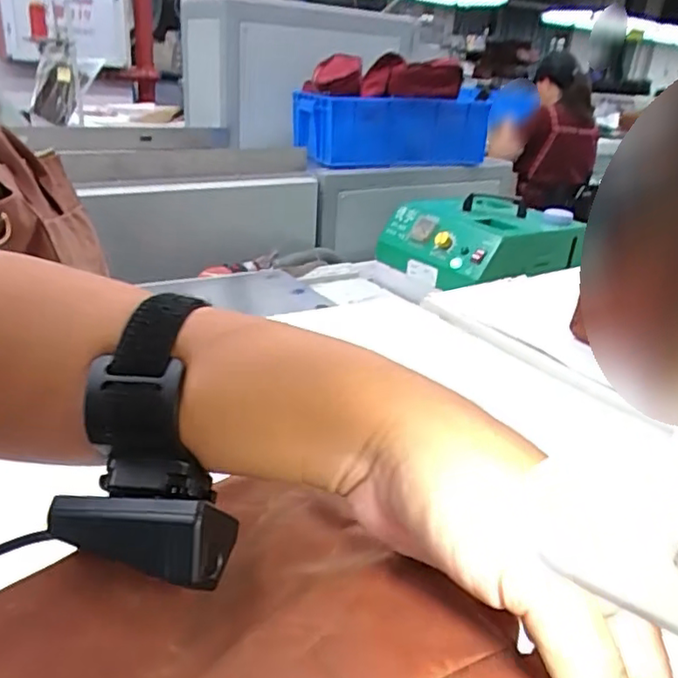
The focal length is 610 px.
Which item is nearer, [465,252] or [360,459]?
[360,459]

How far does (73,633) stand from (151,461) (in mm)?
71

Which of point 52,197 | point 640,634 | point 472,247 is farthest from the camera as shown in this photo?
point 472,247

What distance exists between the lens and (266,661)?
0.699 feet

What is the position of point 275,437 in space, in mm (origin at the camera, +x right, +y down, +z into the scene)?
(-23, 35, 221)

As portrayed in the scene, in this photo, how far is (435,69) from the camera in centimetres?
164.0

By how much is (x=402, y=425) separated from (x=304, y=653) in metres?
0.087

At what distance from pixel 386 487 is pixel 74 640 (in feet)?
0.442

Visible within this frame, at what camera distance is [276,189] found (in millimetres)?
1281

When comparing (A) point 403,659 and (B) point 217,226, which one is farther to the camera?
(B) point 217,226

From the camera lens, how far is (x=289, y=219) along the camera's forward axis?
1.336m

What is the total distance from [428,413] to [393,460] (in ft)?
0.063

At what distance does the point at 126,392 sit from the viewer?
0.223m

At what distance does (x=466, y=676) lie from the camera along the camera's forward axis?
0.650ft

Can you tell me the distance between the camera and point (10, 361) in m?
0.239

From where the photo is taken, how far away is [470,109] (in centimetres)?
162.6

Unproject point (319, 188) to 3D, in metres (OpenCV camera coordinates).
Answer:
(-0.045, -0.349, 1.422)

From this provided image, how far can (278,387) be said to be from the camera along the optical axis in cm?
21.4

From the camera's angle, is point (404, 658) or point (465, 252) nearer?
point (404, 658)

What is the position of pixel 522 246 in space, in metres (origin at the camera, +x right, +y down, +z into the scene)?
(0.371, -0.186, 1.239)

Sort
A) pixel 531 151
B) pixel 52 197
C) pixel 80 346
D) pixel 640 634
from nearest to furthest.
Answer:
1. pixel 640 634
2. pixel 80 346
3. pixel 52 197
4. pixel 531 151

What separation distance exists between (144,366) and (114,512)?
5.9 cm

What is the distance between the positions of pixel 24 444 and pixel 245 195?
1.072 m
